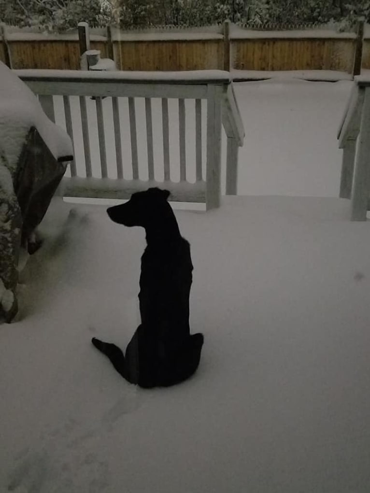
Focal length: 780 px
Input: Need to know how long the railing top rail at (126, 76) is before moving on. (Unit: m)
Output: 1.30 metres.
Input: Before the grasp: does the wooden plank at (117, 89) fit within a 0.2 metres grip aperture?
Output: Yes.
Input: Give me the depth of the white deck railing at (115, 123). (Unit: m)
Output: 4.70 metres.
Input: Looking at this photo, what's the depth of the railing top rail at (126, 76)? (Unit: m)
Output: 4.60 metres.
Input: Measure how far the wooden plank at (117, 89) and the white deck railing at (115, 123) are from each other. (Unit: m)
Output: 0.24 metres.
